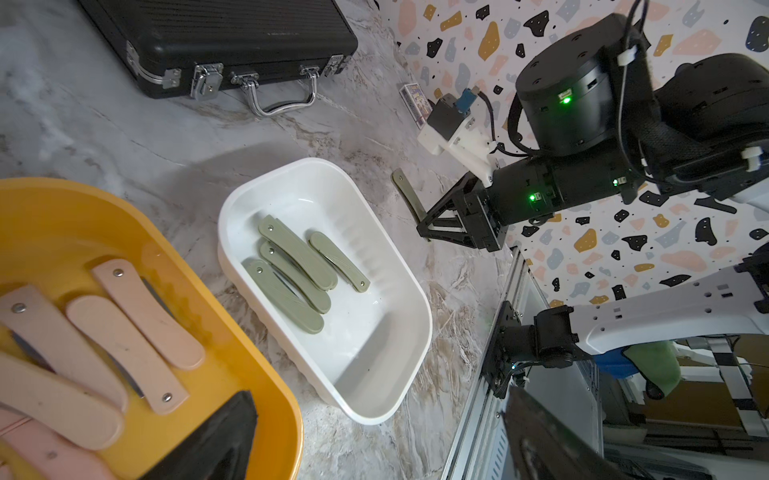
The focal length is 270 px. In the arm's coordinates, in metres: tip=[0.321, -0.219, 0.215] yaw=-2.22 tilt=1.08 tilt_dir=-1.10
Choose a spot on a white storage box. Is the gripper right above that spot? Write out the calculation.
White storage box: at (374, 353)
Where the gripper would land: (232, 393)
Offset right in the image ≈ 0.153 m
Offset up in the image ≈ 0.040 m
Image right, in the arm's axes = (cos(yaw), sin(yaw)) = (cos(-2.22), sin(-2.22)) = (-0.605, -0.797)
Image up, in the arm's axes = (-sin(yaw), cos(yaw)) = (0.797, -0.605)
Move = offset right × image right + offset up × image up = 0.153 × (-0.605, -0.797) + 0.040 × (0.797, -0.605) = (-0.061, -0.146) m
New position = tip + move = (0.321, -0.219) + (-0.061, -0.146) = (0.260, -0.365) m
Distance to move = √((-0.061)² + (-0.146)²) = 0.158 m
Lined up (within 0.02 m)? 0.158 ≥ 0.02, so no
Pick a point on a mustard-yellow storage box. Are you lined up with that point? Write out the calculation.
Mustard-yellow storage box: at (62, 199)
Where the gripper would land: (232, 393)
Offset right in the image ≈ -0.130 m
Offset up in the image ≈ 0.101 m
Image right, in the arm's axes = (cos(yaw), sin(yaw)) = (cos(-2.22), sin(-2.22)) = (-0.605, -0.797)
Image up, in the arm's axes = (-sin(yaw), cos(yaw)) = (0.797, -0.605)
Move = offset right × image right + offset up × image up = -0.130 × (-0.605, -0.797) + 0.101 × (0.797, -0.605) = (0.159, 0.043) m
New position = tip + move = (0.321, -0.219) + (0.159, 0.043) = (0.480, -0.176) m
Distance to move = √(0.159² + 0.043²) = 0.165 m
Lined up (within 0.02 m)? 0.165 ≥ 0.02, so no
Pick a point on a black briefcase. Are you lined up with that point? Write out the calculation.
Black briefcase: at (216, 37)
Where the gripper would land: (232, 393)
Offset right in the image ≈ -0.092 m
Offset up in the image ≈ 0.280 m
Image right, in the arm's axes = (cos(yaw), sin(yaw)) = (cos(-2.22), sin(-2.22)) = (-0.605, -0.797)
Image up, in the arm's axes = (-sin(yaw), cos(yaw)) = (0.797, -0.605)
Move = offset right × image right + offset up × image up = -0.092 × (-0.605, -0.797) + 0.280 × (0.797, -0.605) = (0.279, -0.096) m
New position = tip + move = (0.321, -0.219) + (0.279, -0.096) = (0.600, -0.315) m
Distance to move = √(0.279² + (-0.096)²) = 0.295 m
Lined up (within 0.02 m)? 0.295 ≥ 0.02, so no
